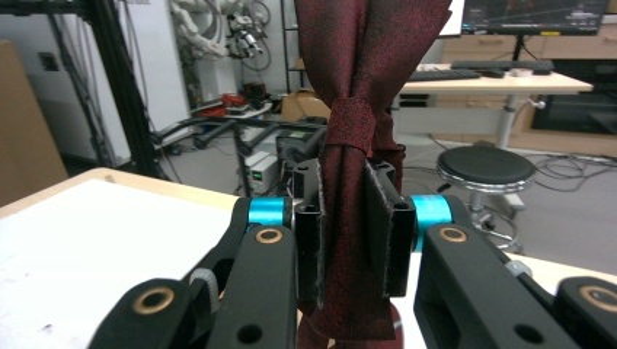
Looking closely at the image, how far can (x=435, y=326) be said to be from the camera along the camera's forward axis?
2.71 inches

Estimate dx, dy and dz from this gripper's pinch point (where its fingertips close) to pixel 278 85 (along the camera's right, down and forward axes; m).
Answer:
(-0.297, -0.876, 2.978)

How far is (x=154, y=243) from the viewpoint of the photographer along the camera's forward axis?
43.3cm

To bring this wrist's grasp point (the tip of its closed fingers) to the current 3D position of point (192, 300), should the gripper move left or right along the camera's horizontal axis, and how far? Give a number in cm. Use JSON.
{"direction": "left", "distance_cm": 2.9}

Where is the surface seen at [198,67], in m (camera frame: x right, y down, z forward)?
(-0.946, -0.920, 2.725)

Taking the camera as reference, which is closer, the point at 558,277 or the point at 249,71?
the point at 558,277

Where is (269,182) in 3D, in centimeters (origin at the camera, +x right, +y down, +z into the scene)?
(-21.0, 4.7, 173.8)

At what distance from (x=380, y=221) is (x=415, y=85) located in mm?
1338

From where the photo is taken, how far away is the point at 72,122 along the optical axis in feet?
6.123

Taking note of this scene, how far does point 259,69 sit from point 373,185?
319.2 centimetres

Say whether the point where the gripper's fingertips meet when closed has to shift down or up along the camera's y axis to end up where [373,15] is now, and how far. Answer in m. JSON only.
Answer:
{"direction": "up", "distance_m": 0.056}

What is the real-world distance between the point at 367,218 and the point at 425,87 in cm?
131.3

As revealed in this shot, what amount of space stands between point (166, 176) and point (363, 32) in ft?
4.990

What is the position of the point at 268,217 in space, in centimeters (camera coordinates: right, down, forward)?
(-1.1, 1.1, 8.4)

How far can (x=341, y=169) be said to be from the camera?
4.02 inches

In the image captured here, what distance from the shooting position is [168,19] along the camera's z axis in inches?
82.27

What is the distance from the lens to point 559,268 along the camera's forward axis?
1.269ft

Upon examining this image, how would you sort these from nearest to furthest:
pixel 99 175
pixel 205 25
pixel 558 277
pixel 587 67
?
pixel 558 277 → pixel 99 175 → pixel 587 67 → pixel 205 25

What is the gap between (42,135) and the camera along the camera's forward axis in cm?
161.5

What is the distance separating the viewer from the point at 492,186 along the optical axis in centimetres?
100.4

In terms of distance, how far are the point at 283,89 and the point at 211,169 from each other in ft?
4.433

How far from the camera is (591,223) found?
1.437 metres

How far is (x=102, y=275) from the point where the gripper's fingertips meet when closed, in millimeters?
393

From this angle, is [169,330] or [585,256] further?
[585,256]

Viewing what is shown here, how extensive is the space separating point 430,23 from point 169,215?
484 mm

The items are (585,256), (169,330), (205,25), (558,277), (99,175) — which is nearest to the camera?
(169,330)

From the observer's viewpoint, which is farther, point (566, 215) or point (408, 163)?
point (408, 163)
